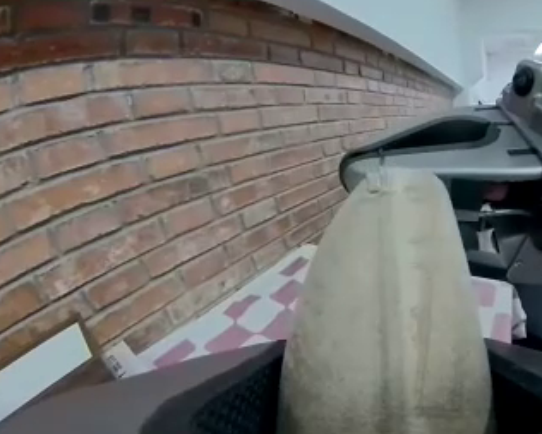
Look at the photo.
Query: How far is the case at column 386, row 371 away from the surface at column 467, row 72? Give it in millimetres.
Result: 3176 mm
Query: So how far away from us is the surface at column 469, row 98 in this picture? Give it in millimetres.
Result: 2115 mm
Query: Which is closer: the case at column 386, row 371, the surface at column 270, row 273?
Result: the case at column 386, row 371
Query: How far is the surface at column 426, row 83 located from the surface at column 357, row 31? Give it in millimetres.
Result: 1202 mm
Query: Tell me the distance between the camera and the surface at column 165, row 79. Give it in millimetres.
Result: 493 mm
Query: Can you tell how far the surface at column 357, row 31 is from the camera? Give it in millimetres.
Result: 752 mm
